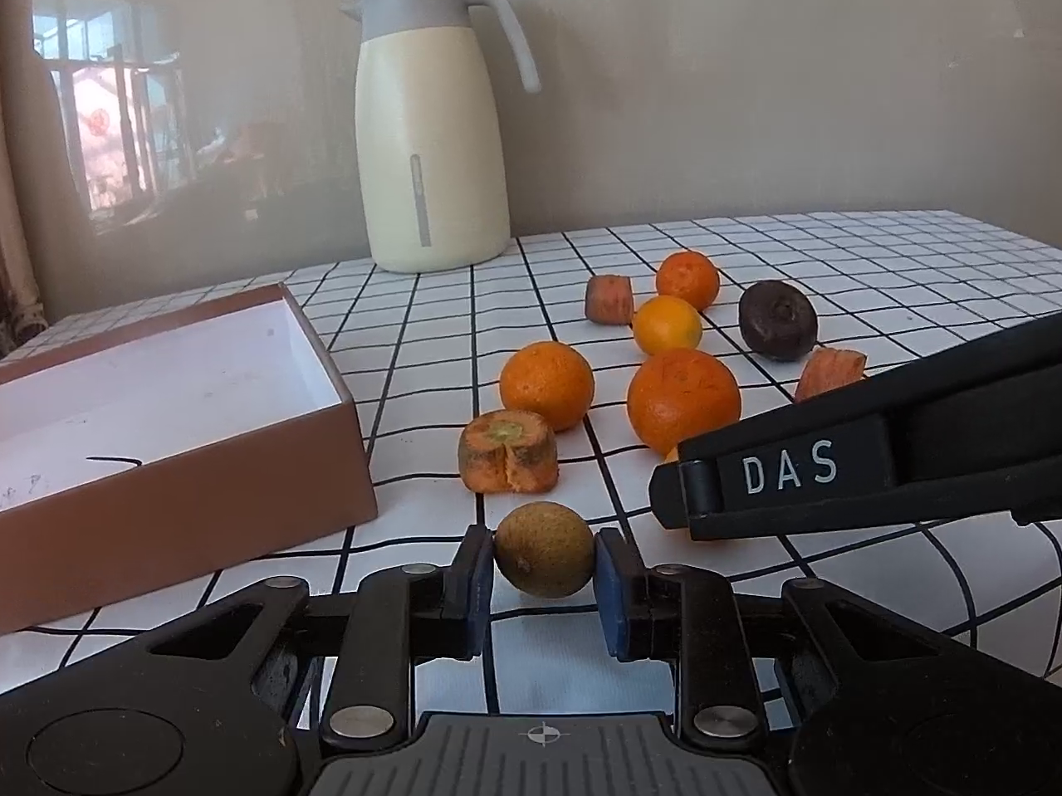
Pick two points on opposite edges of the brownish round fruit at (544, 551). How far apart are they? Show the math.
Physical size ≈ 2.3 cm
Endpoints: (544, 501), (544, 598)
Size in the image = 598 − 501 = 97 px
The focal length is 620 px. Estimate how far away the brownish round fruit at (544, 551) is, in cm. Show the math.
Depth = focal length × physical size ÷ size in the image = 620 × 2.3 ÷ 97 = 14.7 cm
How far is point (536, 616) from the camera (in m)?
0.165
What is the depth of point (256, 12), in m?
0.528
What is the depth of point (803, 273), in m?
0.442
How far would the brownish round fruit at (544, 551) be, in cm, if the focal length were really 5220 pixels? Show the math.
Depth = focal length × physical size ÷ size in the image = 5220 × 2.3 ÷ 97 = 123.8 cm
